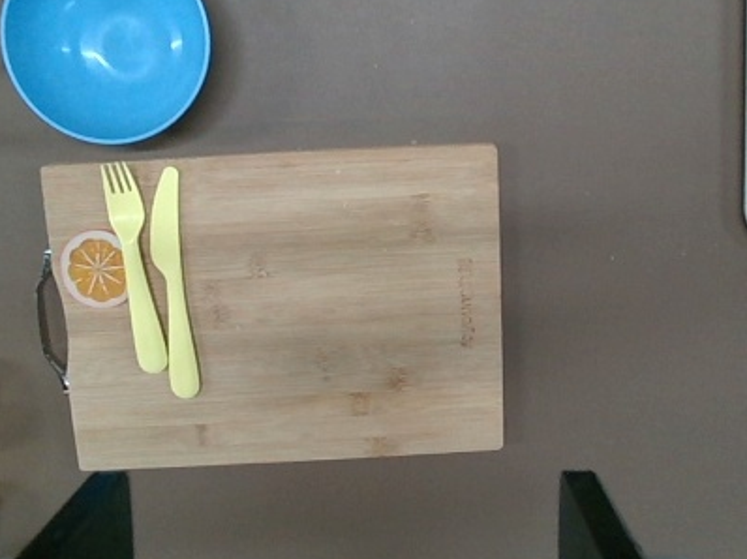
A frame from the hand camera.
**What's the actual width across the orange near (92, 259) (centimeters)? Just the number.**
4.5

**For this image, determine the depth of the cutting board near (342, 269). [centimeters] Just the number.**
53.6

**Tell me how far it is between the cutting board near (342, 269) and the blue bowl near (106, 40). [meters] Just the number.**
0.231

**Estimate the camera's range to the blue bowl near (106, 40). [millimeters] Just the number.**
503

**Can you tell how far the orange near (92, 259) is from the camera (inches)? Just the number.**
20.8

